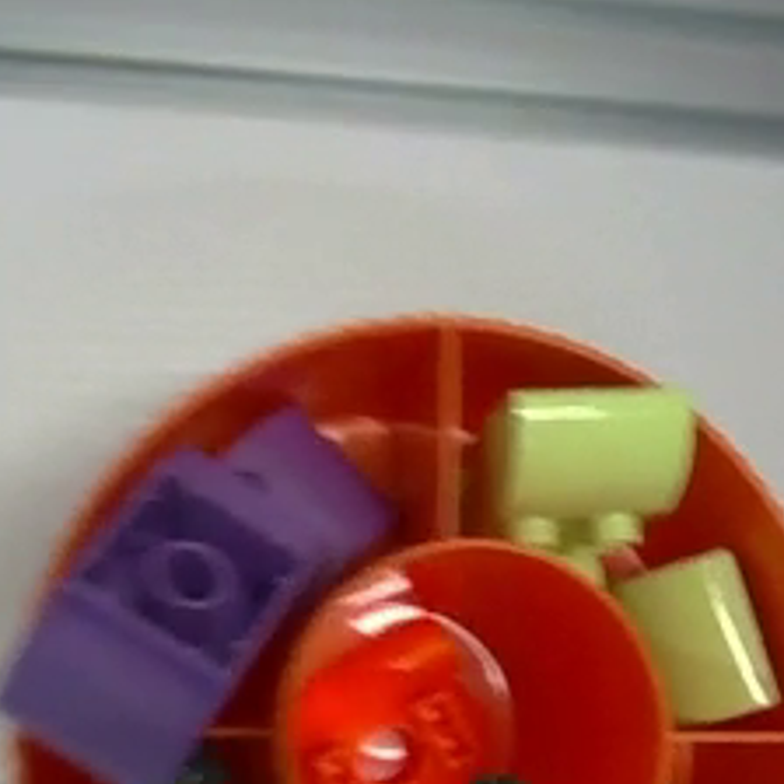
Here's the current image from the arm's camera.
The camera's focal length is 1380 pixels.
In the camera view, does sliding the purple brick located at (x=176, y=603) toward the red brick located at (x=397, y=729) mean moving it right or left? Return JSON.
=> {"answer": "right"}
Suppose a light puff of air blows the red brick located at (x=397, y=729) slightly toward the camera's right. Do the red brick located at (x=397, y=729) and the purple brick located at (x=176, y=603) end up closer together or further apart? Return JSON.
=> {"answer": "further apart"}
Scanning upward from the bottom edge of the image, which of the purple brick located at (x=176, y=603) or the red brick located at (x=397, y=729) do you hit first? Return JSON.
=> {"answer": "the red brick"}
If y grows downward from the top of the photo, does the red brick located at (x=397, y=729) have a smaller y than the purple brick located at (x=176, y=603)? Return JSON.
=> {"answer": "no"}
